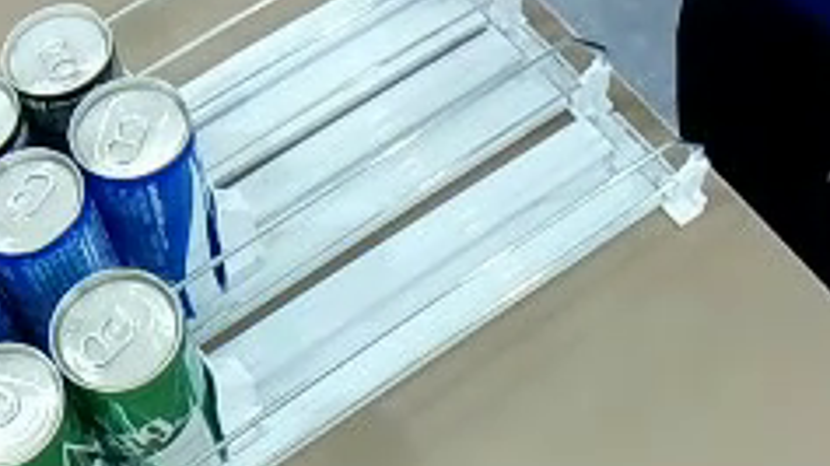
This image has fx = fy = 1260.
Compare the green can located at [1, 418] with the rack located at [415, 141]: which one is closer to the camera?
the green can
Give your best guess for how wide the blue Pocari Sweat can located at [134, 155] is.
0.045 metres
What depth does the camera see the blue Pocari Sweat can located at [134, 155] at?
0.499 metres
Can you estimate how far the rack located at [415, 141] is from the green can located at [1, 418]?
0.294 metres
